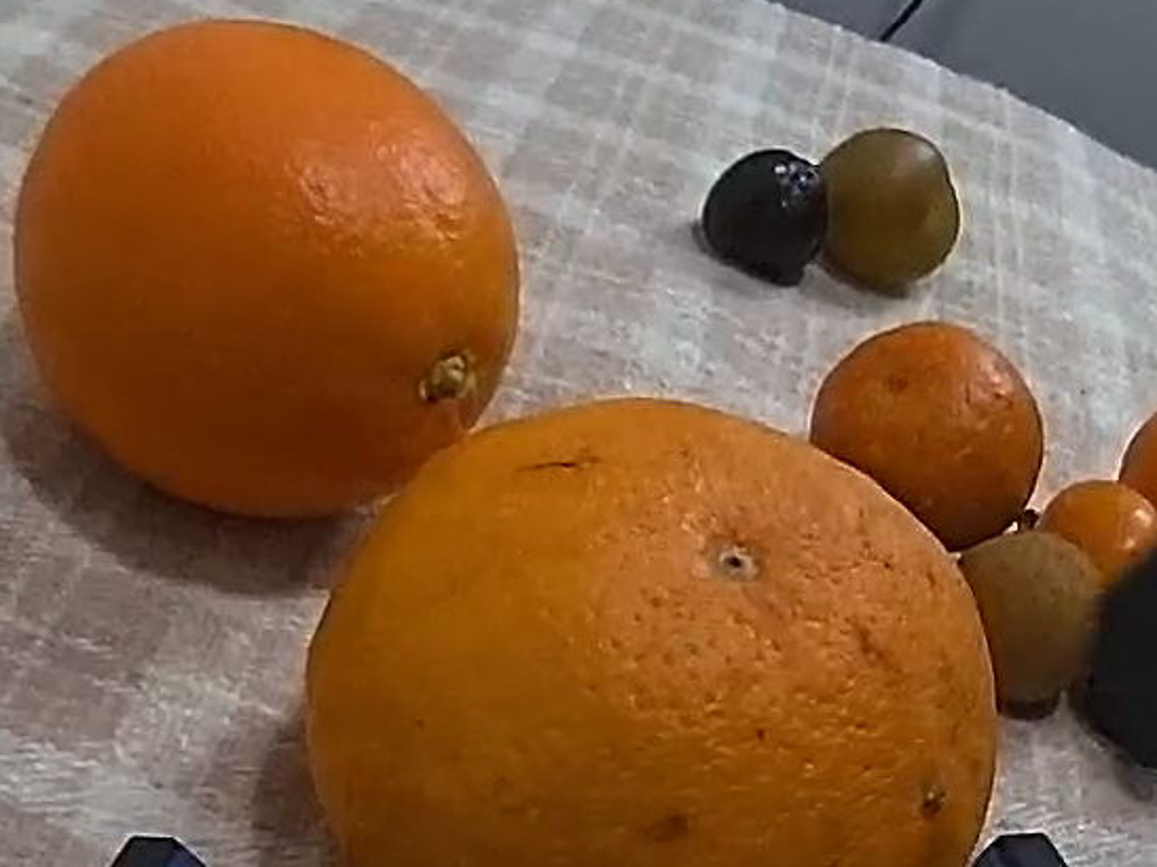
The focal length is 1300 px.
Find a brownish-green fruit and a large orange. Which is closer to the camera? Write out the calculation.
Brownish-green fruit: pixel (895, 212), depth ≈ 26.8 cm
Large orange: pixel (648, 698), depth ≈ 11.2 cm
Compare the depths: 11.2 < 26.8
Answer: large orange
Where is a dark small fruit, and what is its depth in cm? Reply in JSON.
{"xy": [766, 212], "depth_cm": 25.8}
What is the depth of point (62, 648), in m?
0.15
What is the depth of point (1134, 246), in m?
0.34
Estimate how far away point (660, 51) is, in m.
0.33
